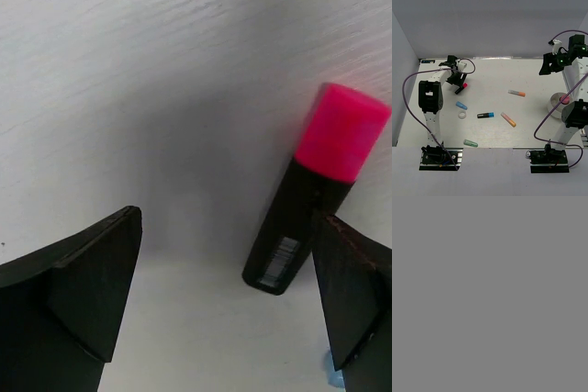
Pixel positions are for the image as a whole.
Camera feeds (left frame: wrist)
the black marker at <318, 186> distance along gripper axis: 0.8 cm
the black marker at <318, 186> L-R distance from jaws: 3.8 cm to the right
